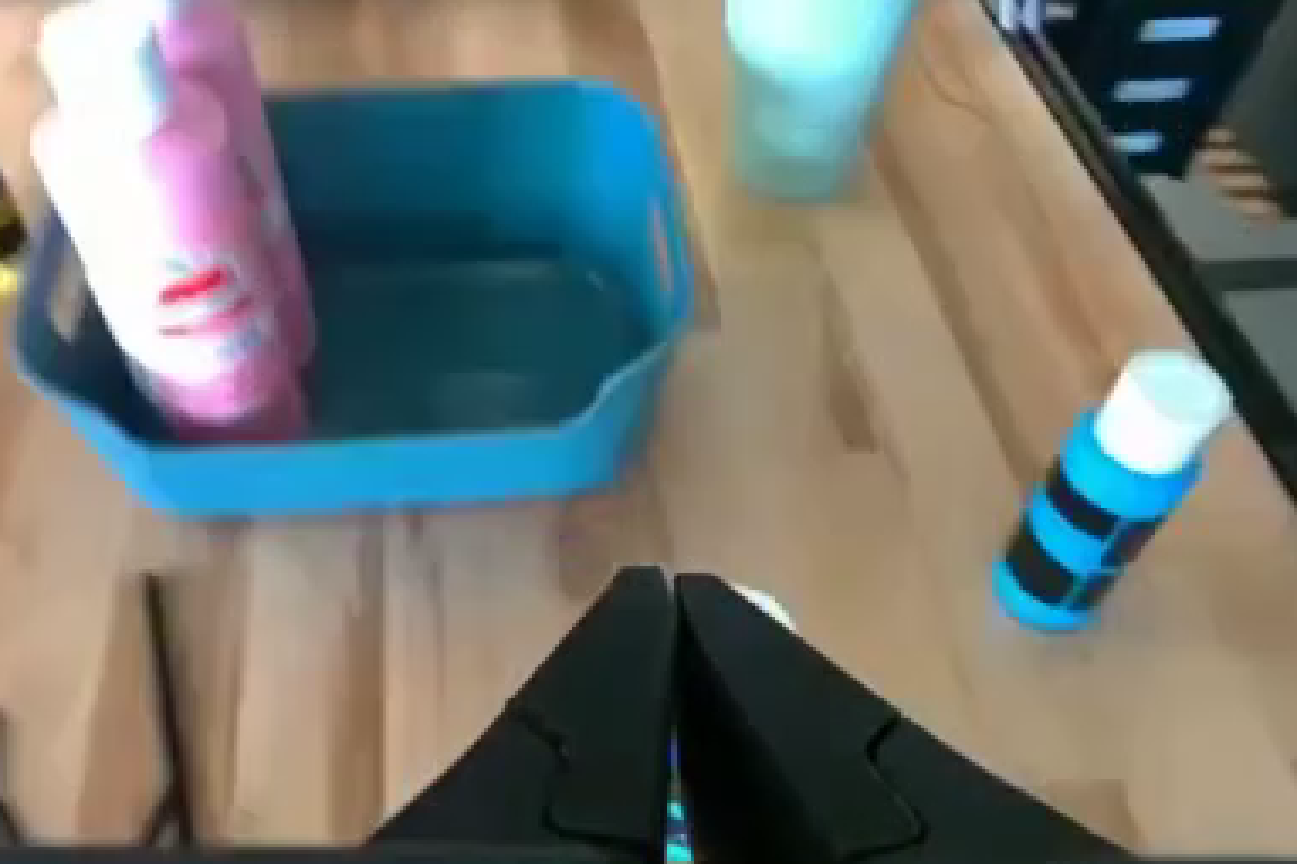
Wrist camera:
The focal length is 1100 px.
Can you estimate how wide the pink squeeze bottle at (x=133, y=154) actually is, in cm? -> 4.6 cm
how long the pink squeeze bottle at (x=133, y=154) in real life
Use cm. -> 12.9 cm
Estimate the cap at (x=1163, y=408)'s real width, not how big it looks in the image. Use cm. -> 3.2 cm
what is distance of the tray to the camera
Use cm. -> 42.5 cm
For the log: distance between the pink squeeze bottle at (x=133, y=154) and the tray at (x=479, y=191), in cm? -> 17.2 cm
